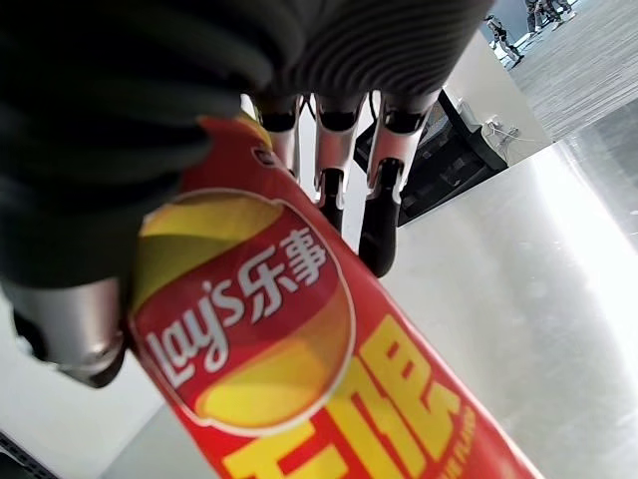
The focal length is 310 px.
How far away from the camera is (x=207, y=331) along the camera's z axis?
0.07m

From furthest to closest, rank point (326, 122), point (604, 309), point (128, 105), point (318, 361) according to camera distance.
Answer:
point (604, 309), point (326, 122), point (318, 361), point (128, 105)

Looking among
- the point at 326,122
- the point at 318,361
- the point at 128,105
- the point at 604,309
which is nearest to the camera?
the point at 128,105

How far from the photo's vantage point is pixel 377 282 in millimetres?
79

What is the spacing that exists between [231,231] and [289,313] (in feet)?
0.08

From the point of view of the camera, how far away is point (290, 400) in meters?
0.07

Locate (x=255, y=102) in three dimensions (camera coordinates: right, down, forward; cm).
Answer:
(-1.7, -5.3, 11.0)

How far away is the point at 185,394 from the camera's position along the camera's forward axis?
0.07 m

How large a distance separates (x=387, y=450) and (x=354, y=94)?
0.288 ft

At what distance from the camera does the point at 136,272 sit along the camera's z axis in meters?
0.07

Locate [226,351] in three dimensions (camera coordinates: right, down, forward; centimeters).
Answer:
(-1.7, 2.1, 6.9)

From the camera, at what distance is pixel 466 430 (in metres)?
0.07

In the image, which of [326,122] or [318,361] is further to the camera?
[326,122]

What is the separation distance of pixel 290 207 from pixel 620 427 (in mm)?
189

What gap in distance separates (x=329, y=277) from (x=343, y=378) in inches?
0.86

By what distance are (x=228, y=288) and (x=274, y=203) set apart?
0.94 inches

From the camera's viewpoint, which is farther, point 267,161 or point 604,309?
point 604,309

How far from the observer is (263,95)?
97 mm

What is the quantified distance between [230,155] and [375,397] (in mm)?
68

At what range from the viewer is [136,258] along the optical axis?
7.3cm

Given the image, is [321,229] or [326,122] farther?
[326,122]

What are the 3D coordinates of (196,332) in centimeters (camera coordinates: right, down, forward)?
(-2.4, 1.7, 7.0)

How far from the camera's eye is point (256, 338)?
0.07 metres
